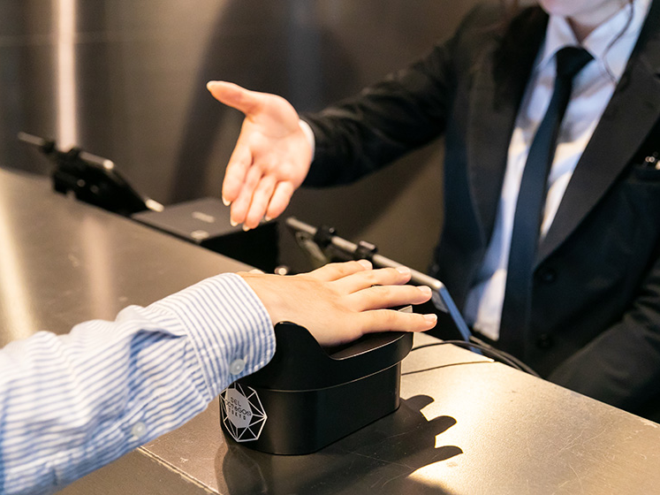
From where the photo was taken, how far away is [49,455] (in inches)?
23.2

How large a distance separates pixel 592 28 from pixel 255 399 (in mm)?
1157

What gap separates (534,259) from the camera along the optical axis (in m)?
1.44

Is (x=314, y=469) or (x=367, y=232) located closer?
(x=314, y=469)

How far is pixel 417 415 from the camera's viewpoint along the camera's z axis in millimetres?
781

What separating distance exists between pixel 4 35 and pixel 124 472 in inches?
61.5

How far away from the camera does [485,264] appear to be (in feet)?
5.10

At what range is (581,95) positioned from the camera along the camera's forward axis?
1.43 metres

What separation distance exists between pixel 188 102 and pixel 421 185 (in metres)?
0.82

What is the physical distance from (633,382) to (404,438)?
0.78m

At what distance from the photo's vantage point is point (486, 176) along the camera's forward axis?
1514 millimetres

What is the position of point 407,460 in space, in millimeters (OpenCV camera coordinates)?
(80, 219, 702)

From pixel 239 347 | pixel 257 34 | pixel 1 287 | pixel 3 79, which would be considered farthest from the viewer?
pixel 257 34

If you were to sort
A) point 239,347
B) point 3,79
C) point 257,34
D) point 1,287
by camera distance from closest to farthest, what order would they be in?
point 239,347 → point 1,287 → point 3,79 → point 257,34

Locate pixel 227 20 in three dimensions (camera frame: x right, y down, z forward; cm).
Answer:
(-33, -73, 221)

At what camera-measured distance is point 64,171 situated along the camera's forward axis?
160 centimetres

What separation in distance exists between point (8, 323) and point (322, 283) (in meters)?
0.49

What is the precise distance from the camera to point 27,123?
6.53 feet

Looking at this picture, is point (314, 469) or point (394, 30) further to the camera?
point (394, 30)

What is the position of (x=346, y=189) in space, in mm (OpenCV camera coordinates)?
(59, -203, 2406)

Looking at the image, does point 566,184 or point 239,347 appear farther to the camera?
point 566,184

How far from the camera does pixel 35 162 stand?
2059 mm

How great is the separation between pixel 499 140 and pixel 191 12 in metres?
1.15
